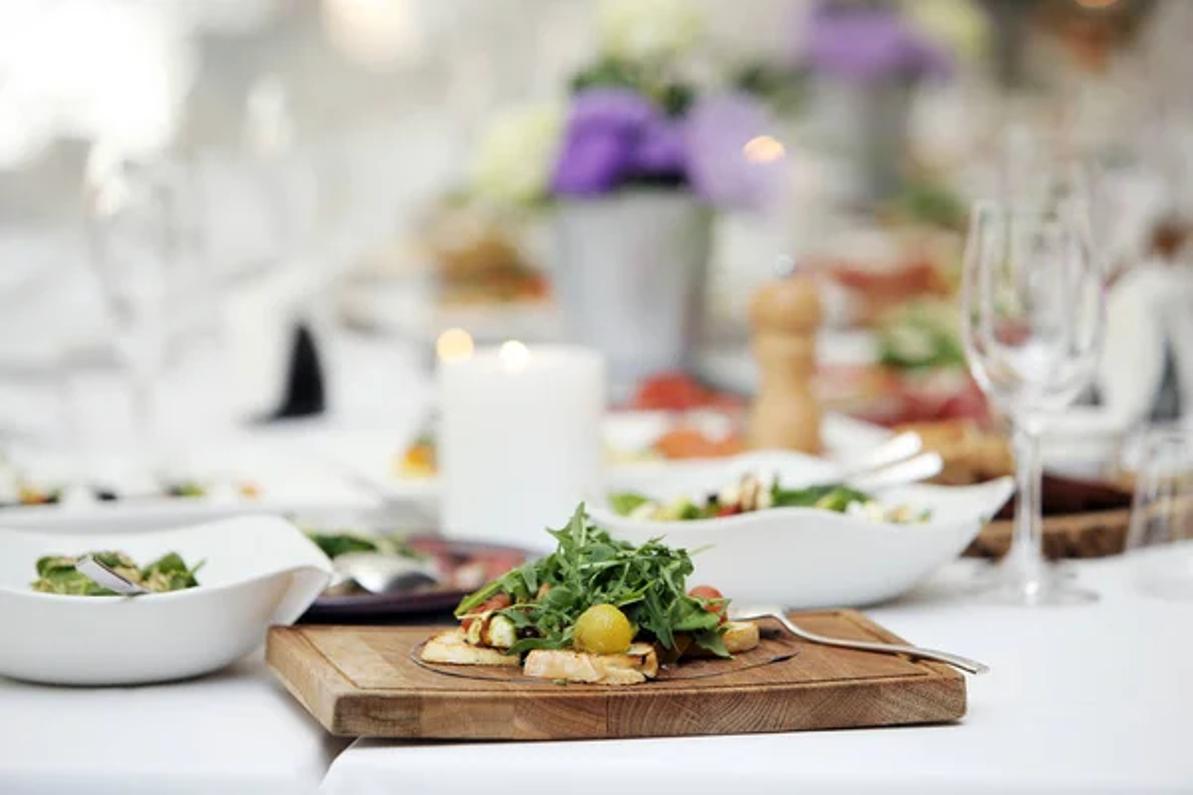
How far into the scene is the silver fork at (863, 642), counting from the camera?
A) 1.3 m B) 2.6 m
A)
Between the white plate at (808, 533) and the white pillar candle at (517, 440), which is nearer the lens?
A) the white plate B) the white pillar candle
A)
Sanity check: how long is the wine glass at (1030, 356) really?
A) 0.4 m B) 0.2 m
B)
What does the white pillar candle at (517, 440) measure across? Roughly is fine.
0.1 m
